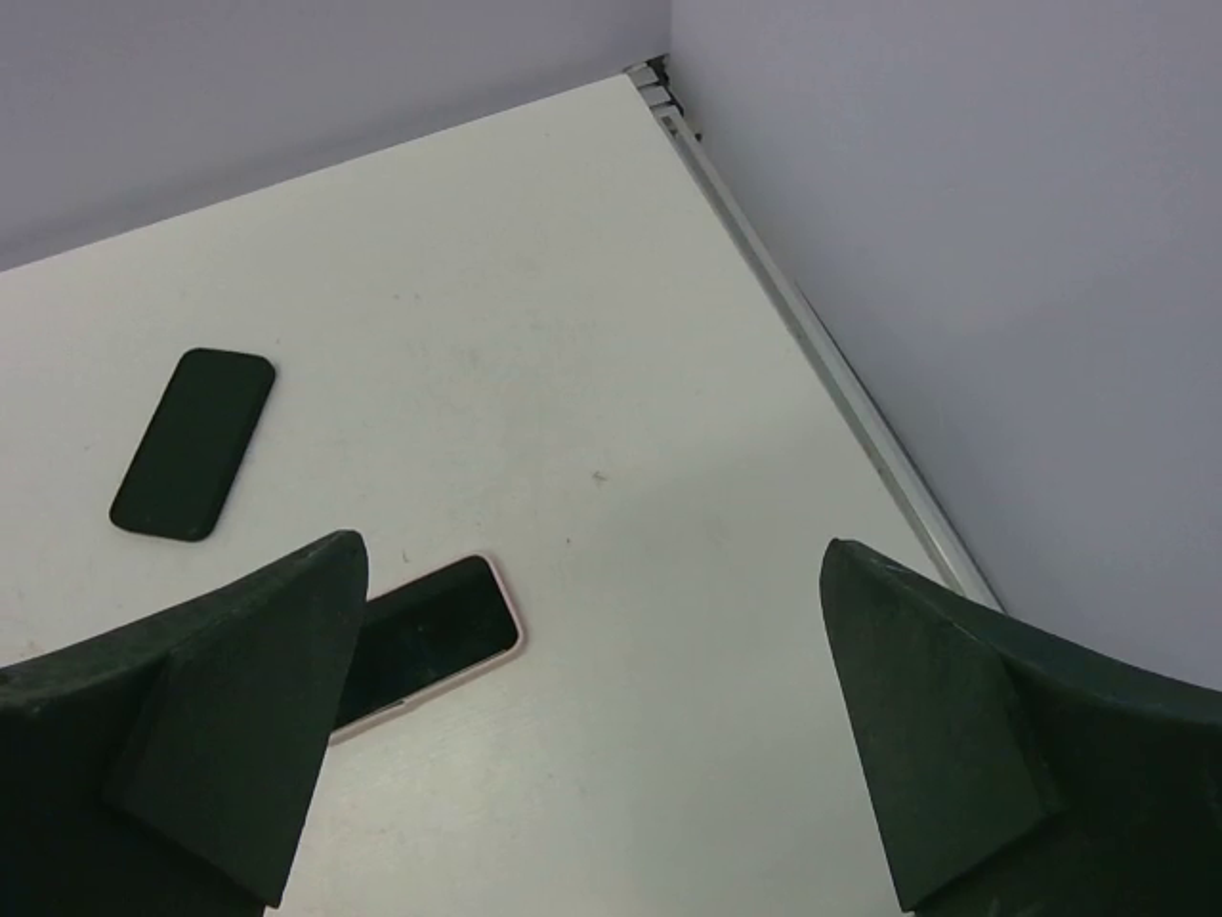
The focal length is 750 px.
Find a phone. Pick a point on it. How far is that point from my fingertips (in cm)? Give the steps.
Where the fingertips would meet: at (592, 550), depth: about 14.9 cm
Phone: at (176, 486), depth: about 53.0 cm
Forward = object depth - fingertip depth = 53.0 - 14.9 = 38.1 cm
Right of the fingertips: about -30.3 cm
Down from the fingertips: about 0.3 cm
Distance = sqrt(forward^2 + right^2 + down^2) = sqrt(38.1^2 + (-30.3)^2 + 0.3^2) = 48.7 cm
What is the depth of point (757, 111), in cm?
60.3
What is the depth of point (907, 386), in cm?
54.0
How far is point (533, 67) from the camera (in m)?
0.69
